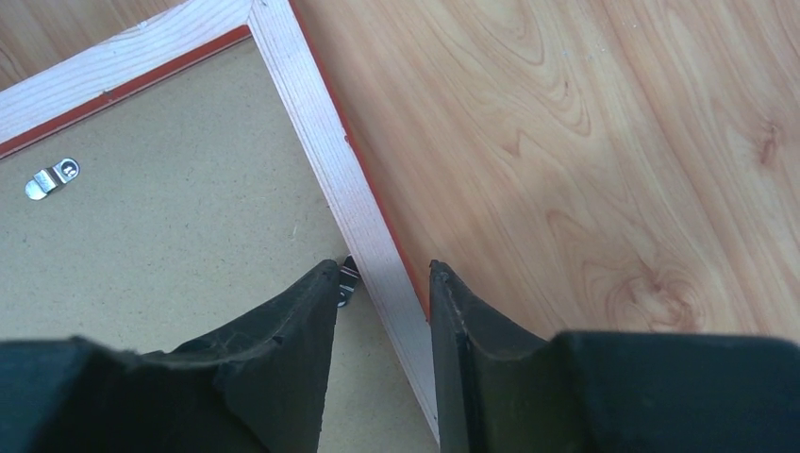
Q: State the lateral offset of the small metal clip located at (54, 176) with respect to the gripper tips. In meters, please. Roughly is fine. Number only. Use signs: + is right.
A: -0.12
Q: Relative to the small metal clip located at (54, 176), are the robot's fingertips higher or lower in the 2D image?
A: lower
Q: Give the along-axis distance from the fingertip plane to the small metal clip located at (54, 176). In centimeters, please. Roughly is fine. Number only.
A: 3
